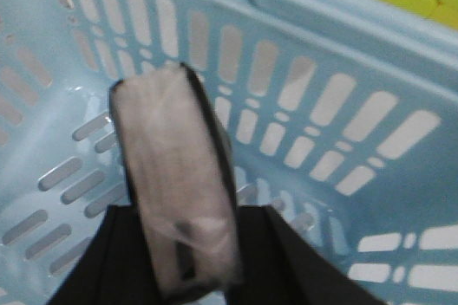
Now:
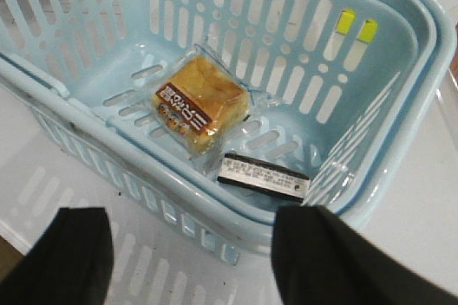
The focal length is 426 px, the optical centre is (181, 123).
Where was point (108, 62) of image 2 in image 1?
[37, 122]
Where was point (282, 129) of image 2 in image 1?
[288, 196]
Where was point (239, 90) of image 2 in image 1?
hidden
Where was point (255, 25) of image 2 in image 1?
[231, 84]
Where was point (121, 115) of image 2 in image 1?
[66, 202]
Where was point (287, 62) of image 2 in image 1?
[287, 130]
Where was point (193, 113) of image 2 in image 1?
hidden
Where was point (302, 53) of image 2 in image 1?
[309, 126]
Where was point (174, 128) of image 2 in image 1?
hidden
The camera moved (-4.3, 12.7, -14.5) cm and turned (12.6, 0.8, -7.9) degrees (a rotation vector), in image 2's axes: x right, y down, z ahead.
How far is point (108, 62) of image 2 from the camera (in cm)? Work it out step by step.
In image 1: (37, 122)
Lens distortion: small
Corrected for the turn = (37, 122) rotated by (-12.6, -0.8, 7.9) degrees = (23, 196)
Parallax in y = 196 - 62 = 134 px
Pixels from centre = 196 - 123 = 73 px
Depth = (focal length · move down - pixels from centre · move ahead) / parallax = (426 · 12.7 - 73 · (-14.5)) / 134 = (5410.2 - (-1058.5)) / 134 = 6468.7 / 134 = 48.3 cm
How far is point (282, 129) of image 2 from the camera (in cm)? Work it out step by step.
In image 1: (288, 196)
Lens distortion: small
Corrected for the turn = (288, 196) rotated by (-12.6, -0.8, 7.9) degrees = (270, 312)
Parallax in y = 312 - 129 = 183 px
Pixels from centre = 312 - 123 = 189 px
Depth = (focal length · move down - pixels from centre · move ahead) / parallax = (426 · 12.7 - 189 · (-14.5)) / 183 = (5410.2 - (-2740.5)) / 183 = 8150.7 / 183 = 44.5 cm
